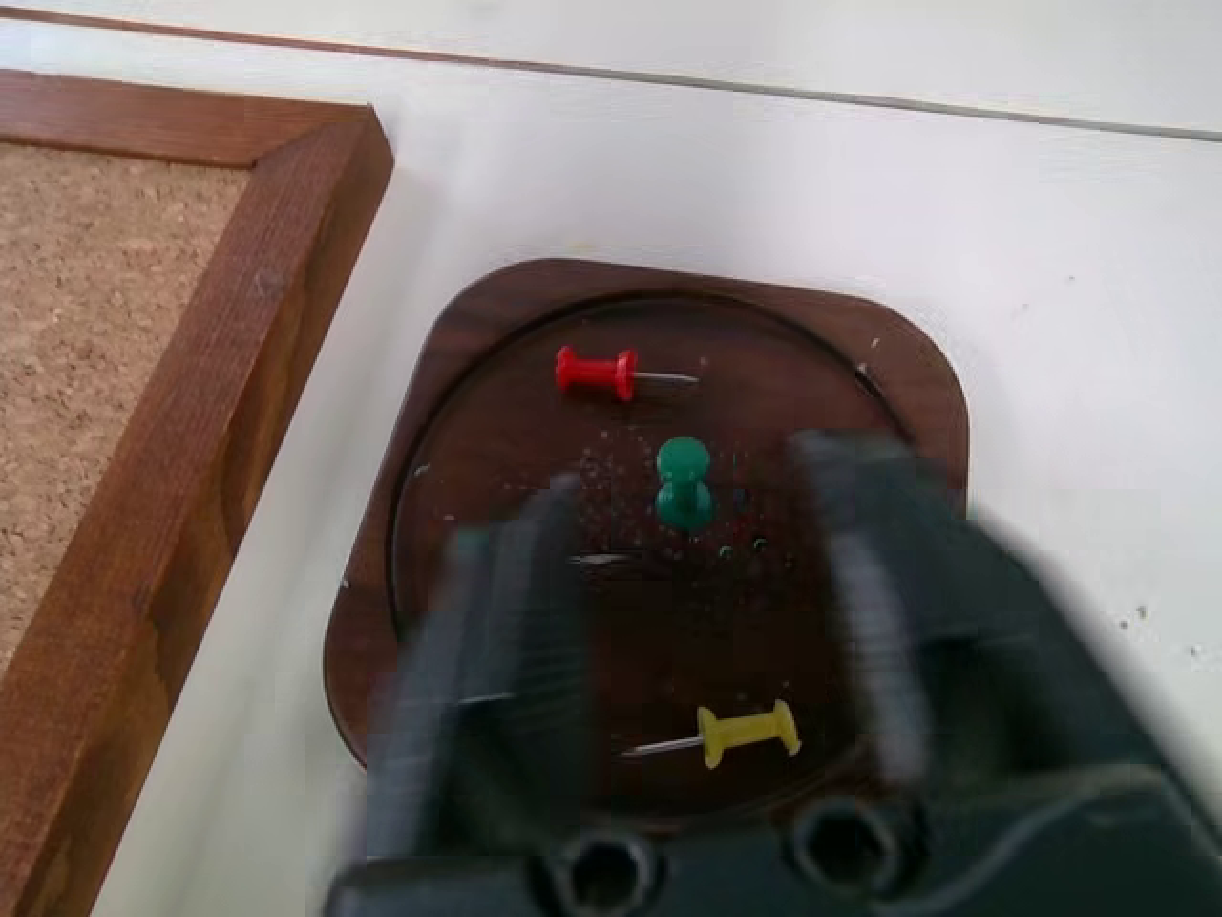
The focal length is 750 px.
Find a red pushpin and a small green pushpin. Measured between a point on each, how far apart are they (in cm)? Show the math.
Red pushpin: pixel (617, 373), depth ≈ 13.8 cm
Small green pushpin: pixel (684, 501), depth ≈ 12.7 cm
Offset across the image ≈ 2.5 cm
Depth offset = 13.8 - 12.7 = 1.1 cm
Distance = sqrt(offset across the image^2 + depth offset^2) = sqrt(2.5^2 + 1.1^2) = 2.7 cm
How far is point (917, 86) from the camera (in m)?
0.178
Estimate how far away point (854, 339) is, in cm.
14.4
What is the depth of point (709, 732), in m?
0.113
